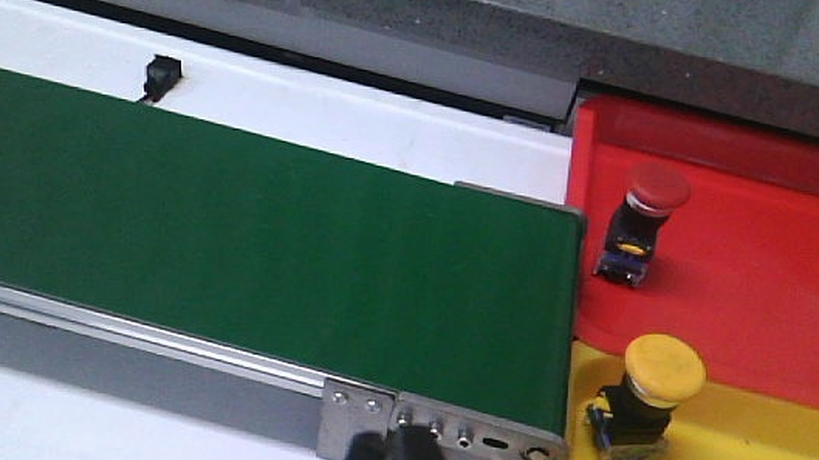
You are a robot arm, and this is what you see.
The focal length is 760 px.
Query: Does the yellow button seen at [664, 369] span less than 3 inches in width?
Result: yep
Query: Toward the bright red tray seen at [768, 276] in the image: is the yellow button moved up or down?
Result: up
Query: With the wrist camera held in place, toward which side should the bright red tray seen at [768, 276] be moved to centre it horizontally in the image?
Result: left
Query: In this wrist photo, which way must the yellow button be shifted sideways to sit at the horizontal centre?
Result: left
